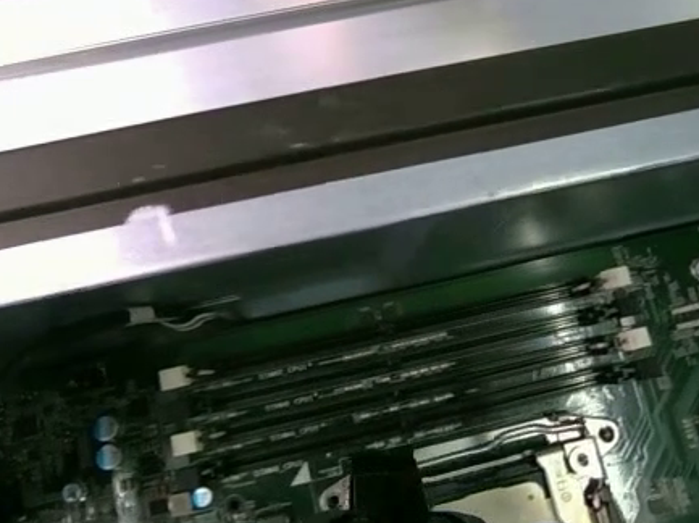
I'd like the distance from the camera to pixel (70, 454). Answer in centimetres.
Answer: 21 centimetres
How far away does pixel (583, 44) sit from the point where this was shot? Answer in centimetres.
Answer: 8 centimetres
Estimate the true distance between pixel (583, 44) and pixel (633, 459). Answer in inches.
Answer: 7 inches
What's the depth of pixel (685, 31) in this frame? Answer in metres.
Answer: 0.08 metres
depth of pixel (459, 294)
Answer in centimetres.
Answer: 23 centimetres
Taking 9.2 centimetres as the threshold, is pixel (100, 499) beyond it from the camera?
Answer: yes
